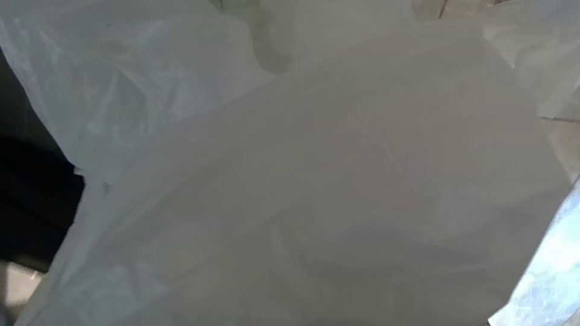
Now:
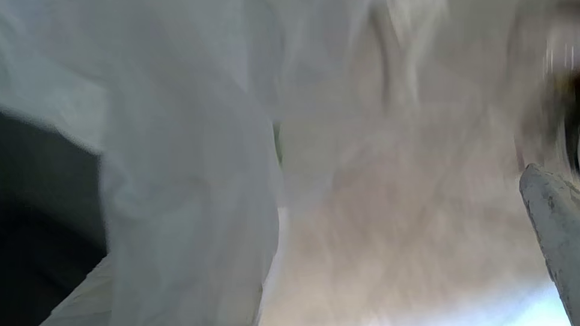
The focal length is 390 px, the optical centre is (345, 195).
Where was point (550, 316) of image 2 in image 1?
out of view
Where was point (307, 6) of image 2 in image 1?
out of view
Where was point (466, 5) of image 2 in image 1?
out of view
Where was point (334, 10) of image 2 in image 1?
out of view
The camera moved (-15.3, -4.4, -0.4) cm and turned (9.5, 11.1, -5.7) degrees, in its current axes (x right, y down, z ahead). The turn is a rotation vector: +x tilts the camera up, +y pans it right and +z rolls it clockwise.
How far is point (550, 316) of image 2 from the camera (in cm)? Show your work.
In image 1: out of view, so can't triangulate
Depth ≈ 97.7 cm
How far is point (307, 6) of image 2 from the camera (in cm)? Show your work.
In image 1: out of view, so can't triangulate
Depth ≈ 36.4 cm
